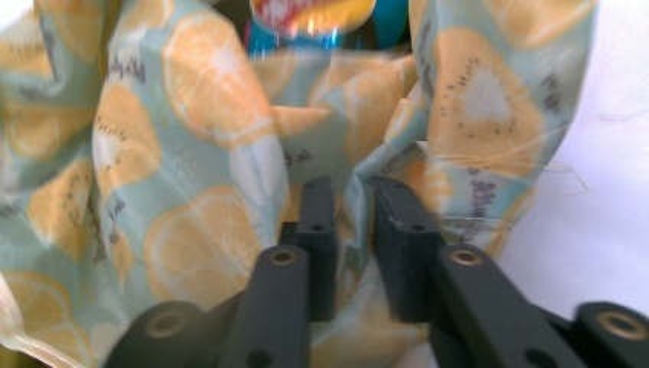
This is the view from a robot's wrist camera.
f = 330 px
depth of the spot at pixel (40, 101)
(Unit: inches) 4.5 in
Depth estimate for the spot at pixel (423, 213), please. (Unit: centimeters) 7.9 cm
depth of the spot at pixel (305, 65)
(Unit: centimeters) 13.4 cm
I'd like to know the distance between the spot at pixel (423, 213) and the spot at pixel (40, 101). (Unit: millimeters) 131 mm
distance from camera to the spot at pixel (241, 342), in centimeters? 4.8 cm
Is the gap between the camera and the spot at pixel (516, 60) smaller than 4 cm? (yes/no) no
